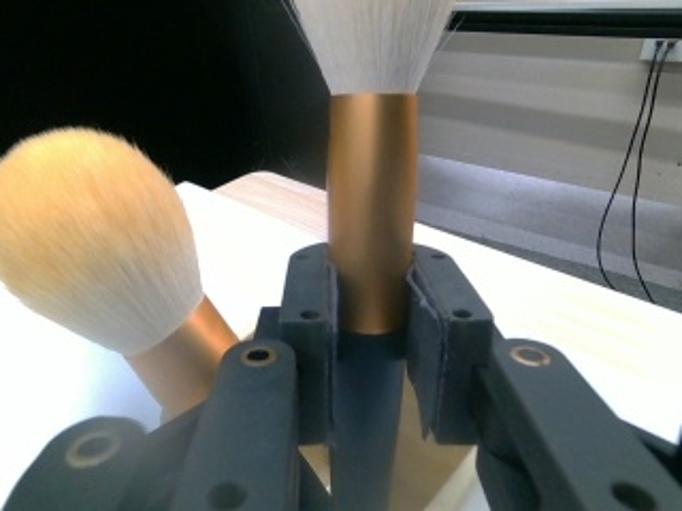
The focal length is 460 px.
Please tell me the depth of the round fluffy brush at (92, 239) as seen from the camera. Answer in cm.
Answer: The distance from the camera to the round fluffy brush at (92, 239) is 9 centimeters.
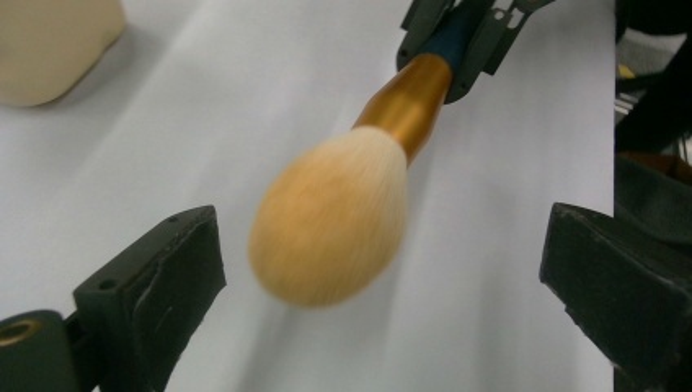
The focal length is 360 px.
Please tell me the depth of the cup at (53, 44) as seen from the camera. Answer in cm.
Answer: The distance from the camera to the cup at (53, 44) is 16 centimeters.
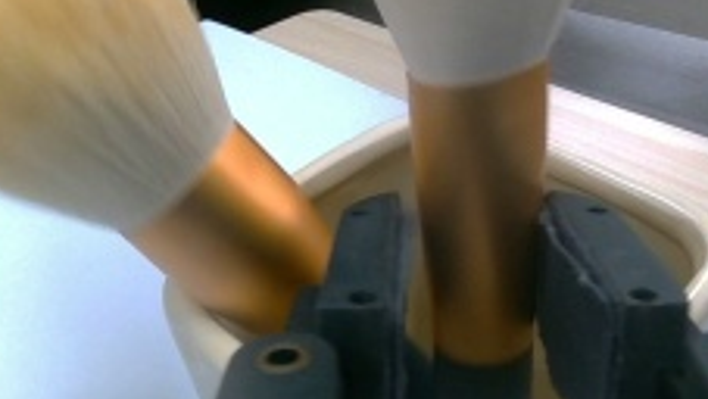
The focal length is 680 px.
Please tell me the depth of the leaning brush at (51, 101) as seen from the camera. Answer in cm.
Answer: The distance from the camera to the leaning brush at (51, 101) is 9 centimeters.
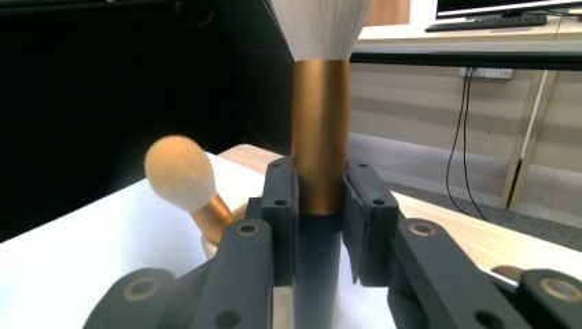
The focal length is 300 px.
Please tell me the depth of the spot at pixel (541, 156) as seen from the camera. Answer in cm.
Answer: The distance from the camera to the spot at pixel (541, 156) is 115 centimeters.
